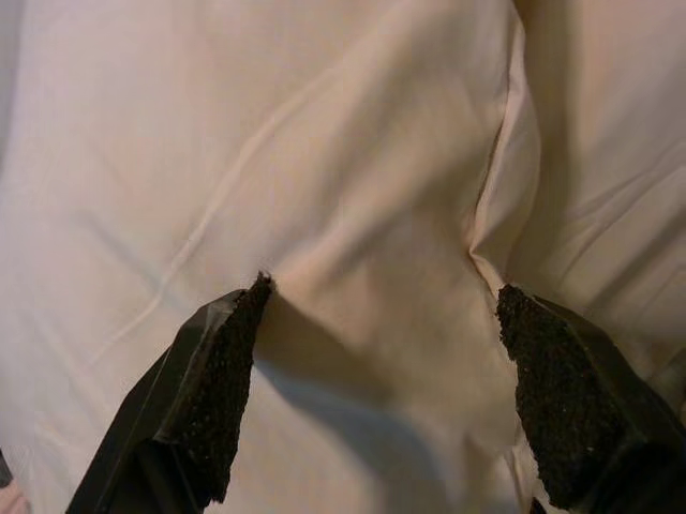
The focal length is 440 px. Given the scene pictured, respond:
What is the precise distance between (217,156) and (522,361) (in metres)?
0.091

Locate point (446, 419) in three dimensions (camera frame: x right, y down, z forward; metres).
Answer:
(0.029, 0.046, 0.120)

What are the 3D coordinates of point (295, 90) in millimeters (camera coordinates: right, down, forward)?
(-11, -40, 107)

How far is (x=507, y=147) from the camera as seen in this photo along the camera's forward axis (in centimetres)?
10.9

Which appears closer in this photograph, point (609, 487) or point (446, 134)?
point (609, 487)

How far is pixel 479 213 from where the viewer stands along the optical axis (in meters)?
0.115

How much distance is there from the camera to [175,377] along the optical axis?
0.076 meters

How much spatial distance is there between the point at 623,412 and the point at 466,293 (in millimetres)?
54

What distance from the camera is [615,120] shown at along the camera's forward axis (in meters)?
0.124

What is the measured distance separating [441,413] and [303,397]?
38 mm

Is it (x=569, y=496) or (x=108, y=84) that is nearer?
(x=569, y=496)

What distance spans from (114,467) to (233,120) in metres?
0.081

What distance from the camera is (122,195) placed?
121 millimetres

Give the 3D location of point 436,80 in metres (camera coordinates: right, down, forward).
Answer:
(0.023, -0.040, 0.103)

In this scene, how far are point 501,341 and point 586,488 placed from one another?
0.047m

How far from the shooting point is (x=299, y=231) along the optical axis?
0.106 metres

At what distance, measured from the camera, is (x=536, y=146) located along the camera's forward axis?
0.113 meters

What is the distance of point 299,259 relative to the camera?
4.25 inches

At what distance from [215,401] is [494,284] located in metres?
0.077

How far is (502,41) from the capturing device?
0.104m

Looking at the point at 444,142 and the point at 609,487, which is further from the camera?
the point at 444,142
